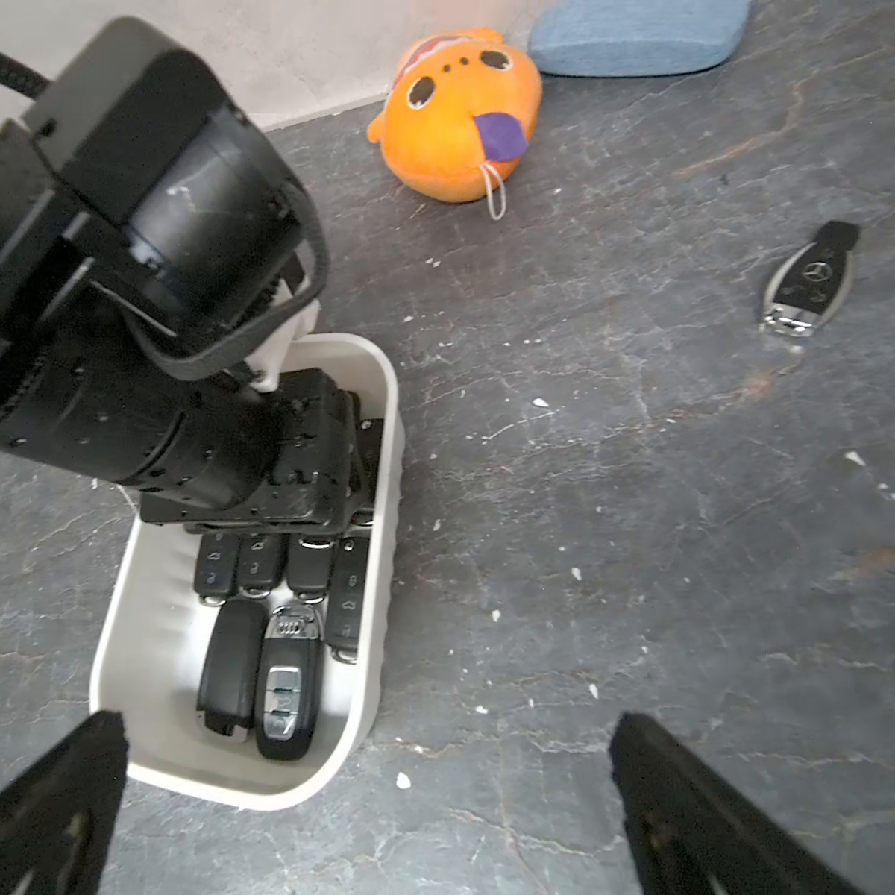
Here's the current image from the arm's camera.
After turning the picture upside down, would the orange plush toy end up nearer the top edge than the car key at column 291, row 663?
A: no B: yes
A
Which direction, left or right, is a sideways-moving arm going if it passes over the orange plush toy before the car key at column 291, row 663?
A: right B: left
B
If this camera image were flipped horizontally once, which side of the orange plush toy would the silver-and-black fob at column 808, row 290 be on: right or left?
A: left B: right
A
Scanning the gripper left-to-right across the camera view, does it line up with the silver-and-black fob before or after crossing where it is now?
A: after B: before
A
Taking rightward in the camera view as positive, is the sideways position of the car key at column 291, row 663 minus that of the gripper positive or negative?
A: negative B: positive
A
